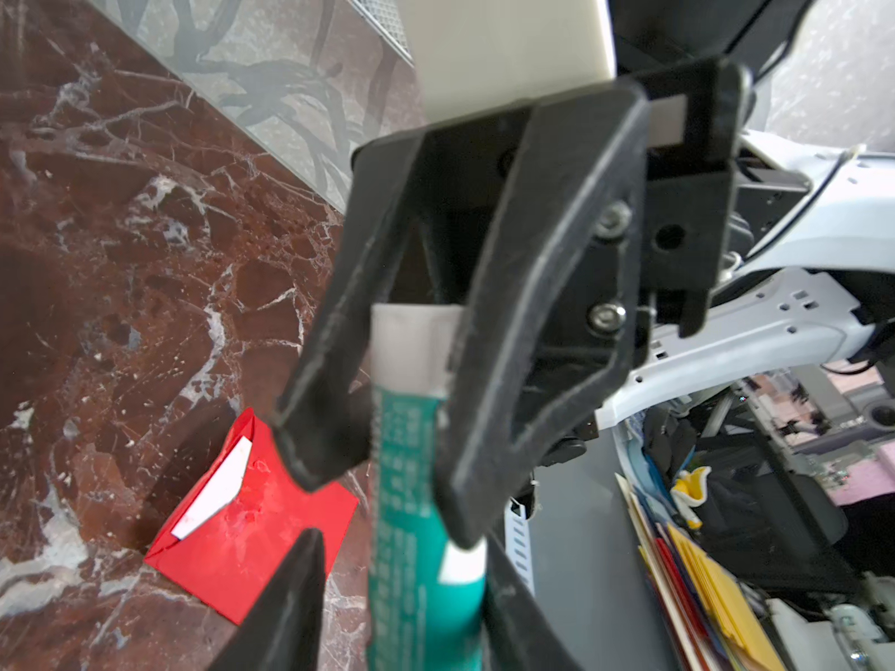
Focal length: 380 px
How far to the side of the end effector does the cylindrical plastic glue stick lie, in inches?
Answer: 0.3 inches right
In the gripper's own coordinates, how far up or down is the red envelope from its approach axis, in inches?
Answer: 5.5 inches down
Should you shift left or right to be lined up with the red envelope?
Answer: Left
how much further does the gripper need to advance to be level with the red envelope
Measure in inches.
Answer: 3.5 inches
